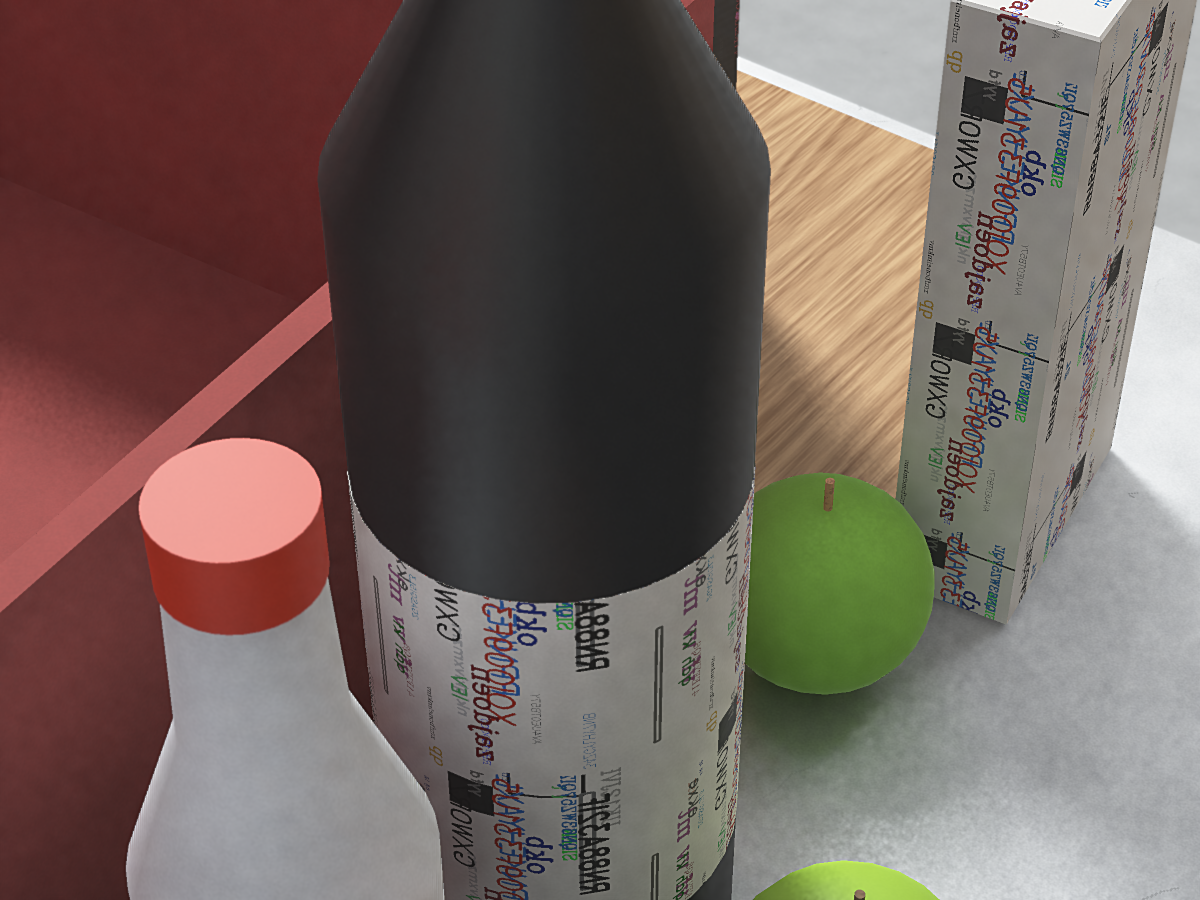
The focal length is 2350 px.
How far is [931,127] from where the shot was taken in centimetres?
253.6

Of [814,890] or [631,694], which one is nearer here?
[631,694]

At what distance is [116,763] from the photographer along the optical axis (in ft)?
1.675

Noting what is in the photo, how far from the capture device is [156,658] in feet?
1.670

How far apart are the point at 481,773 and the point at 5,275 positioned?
0.362 m

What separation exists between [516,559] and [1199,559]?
307mm

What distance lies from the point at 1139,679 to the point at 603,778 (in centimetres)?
21.7

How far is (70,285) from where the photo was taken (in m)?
0.800

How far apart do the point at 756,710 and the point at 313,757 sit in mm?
264

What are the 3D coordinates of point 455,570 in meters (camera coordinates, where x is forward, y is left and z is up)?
(0.476, 0.029, -0.024)

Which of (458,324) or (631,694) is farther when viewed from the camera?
(631,694)

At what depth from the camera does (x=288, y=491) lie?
0.390m

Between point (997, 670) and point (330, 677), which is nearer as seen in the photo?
point (330, 677)

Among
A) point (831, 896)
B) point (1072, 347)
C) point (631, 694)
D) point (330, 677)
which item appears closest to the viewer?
point (330, 677)

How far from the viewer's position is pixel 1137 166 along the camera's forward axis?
0.634 metres

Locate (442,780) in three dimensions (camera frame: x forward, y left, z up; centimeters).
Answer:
(52.6, 3.5, -7.4)

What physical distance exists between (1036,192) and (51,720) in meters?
0.272

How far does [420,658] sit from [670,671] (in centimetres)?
5.4

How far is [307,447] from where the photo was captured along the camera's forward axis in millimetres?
532

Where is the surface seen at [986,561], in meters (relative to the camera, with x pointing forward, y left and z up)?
(0.672, -0.111, -0.032)

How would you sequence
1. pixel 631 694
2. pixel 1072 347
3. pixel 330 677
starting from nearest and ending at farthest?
1. pixel 330 677
2. pixel 631 694
3. pixel 1072 347

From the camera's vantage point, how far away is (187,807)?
42.1cm

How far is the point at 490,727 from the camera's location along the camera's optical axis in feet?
1.657
